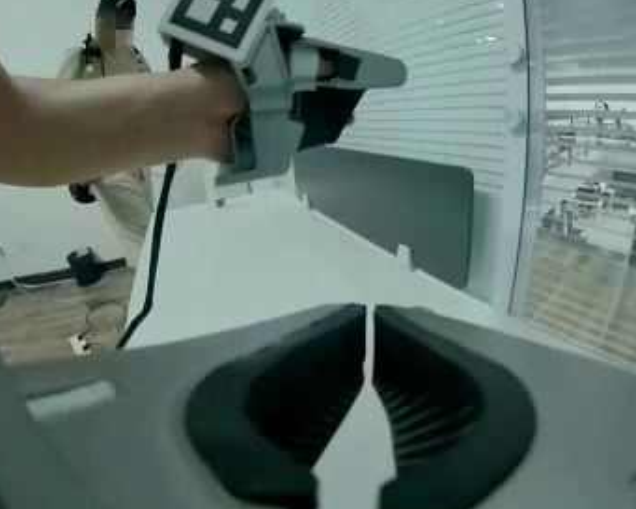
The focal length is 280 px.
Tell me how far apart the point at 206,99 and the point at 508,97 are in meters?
0.39

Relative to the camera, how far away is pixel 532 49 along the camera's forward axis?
0.788ft

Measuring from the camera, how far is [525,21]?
220mm

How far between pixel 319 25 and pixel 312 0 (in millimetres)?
110

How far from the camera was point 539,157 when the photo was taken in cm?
30.2

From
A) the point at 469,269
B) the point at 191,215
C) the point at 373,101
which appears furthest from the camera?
the point at 191,215

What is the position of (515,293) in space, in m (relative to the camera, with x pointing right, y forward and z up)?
(0.323, 0.417, -0.085)

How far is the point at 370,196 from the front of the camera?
0.66 m

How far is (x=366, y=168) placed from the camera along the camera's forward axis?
638 mm

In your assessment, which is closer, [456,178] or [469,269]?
[456,178]

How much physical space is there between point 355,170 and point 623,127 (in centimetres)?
56.6

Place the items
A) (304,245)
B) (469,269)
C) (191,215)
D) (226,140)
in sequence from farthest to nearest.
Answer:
(191,215) → (304,245) → (469,269) → (226,140)

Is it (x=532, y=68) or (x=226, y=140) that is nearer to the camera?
(x=226, y=140)

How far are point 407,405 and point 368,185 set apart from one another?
60.1 cm

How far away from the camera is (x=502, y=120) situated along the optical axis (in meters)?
0.32

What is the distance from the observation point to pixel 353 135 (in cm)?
67.9

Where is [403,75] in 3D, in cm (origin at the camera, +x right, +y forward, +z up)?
(6.9, 19.2, 14.6)

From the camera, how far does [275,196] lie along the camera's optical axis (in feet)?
3.94

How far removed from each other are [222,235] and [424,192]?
25.27 inches

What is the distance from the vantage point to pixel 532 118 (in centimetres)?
28.7

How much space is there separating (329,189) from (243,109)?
66.8cm

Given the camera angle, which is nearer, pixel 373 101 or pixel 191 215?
pixel 373 101

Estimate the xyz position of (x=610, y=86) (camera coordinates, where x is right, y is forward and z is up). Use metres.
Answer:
(0.346, 0.181, 0.171)
